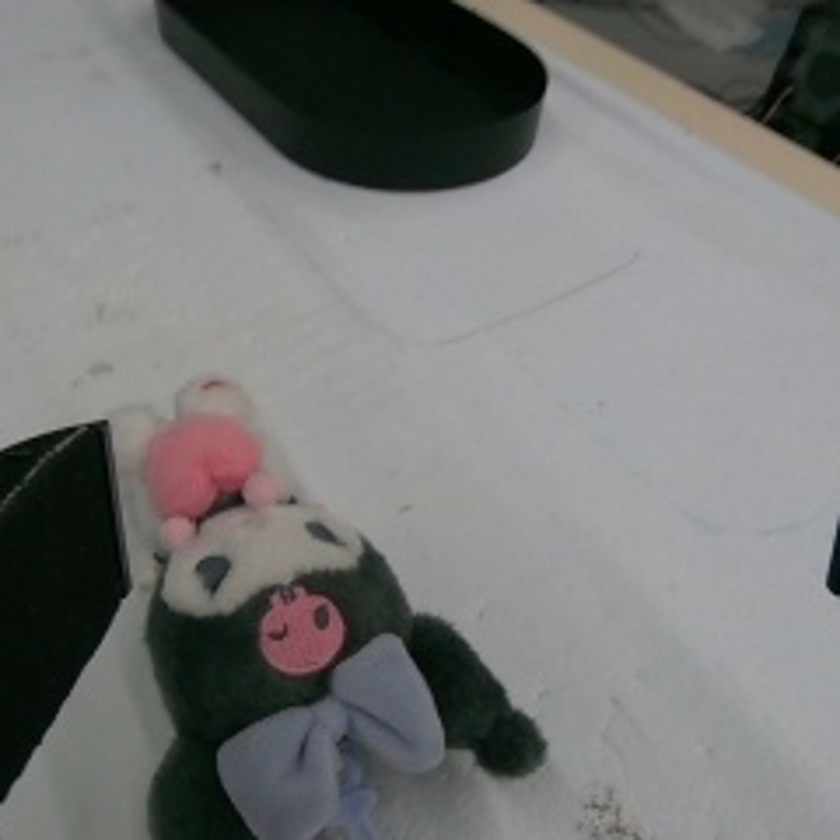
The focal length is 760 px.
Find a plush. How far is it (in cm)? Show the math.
Position in the image: (327, 687)
Edges: (155, 668), (484, 668)
Apparent size = 484 - 155 = 329 px
Real size ≈ 7.6 cm
Depth = focal length × real size / apparent size = 760 × 7.6 / 329 = 17.6 cm
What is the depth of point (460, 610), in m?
0.224
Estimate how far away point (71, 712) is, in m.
0.200
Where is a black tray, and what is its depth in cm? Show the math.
Position in the image: (386, 89)
Edges: (218, 94), (540, 94)
Apparent size = 540 - 218 = 322 px
Real size ≈ 17.6 cm
Depth = focal length × real size / apparent size = 760 × 17.6 / 322 = 41.5 cm
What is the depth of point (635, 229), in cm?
36.1
